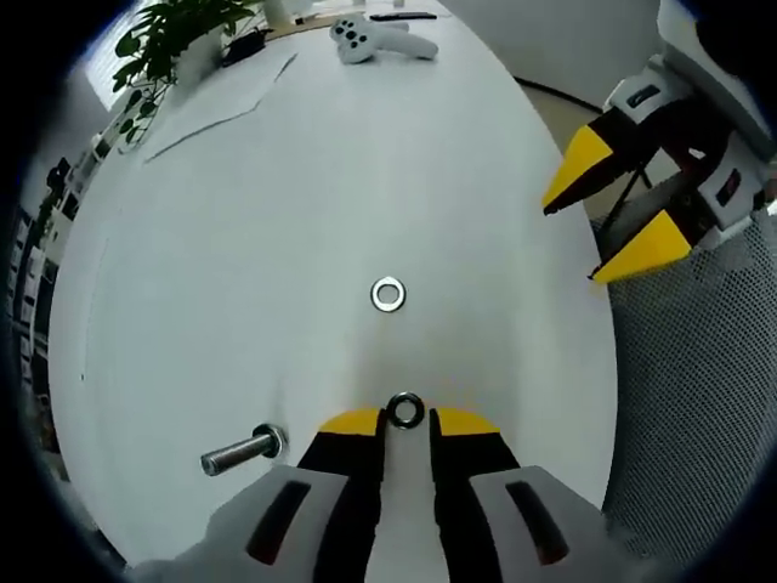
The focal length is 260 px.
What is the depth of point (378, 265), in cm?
15.1
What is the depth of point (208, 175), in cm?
18.1
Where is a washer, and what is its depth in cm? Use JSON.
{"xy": [390, 282], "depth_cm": 14.7}
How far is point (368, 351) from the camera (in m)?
0.137
